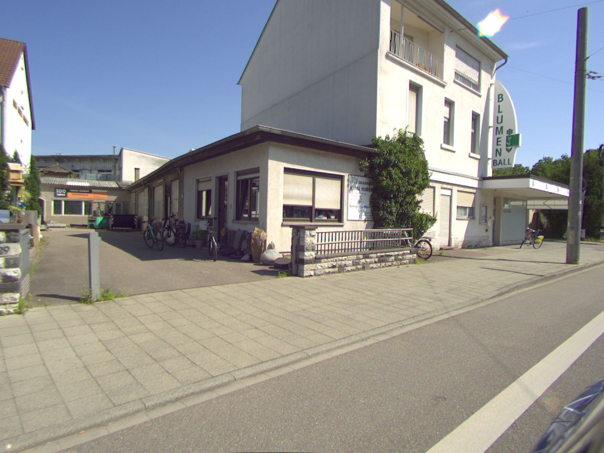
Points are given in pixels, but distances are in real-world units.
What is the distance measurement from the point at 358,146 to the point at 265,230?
14.0ft

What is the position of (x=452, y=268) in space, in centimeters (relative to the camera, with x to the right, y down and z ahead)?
(427, 116, 1106)

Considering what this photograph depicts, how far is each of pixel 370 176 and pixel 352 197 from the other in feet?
2.94

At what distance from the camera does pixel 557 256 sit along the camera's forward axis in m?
16.8

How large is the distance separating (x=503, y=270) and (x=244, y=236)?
24.6 feet

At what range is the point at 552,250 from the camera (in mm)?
19592

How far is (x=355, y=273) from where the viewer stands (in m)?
9.43

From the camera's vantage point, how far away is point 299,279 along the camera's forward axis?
8.18 m

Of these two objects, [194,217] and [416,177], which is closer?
[194,217]

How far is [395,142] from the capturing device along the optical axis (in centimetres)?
1369

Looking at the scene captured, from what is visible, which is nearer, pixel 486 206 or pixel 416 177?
pixel 416 177

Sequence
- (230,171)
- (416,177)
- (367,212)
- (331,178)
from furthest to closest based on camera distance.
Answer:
(416,177), (367,212), (331,178), (230,171)

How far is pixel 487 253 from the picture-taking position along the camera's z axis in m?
16.4

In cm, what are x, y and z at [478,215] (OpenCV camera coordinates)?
(897, -55, 1983)

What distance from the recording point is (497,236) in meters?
22.1

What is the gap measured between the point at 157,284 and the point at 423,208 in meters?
12.2

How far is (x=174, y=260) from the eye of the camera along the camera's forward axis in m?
9.78

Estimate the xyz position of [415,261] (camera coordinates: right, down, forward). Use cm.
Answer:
(354, 106, 1207)

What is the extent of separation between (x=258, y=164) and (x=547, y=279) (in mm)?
8364

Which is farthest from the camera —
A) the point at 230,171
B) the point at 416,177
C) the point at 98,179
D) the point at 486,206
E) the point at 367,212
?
the point at 98,179

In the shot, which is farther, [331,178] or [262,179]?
[331,178]

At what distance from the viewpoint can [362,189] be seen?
1314cm

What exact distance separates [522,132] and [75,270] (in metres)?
20.6
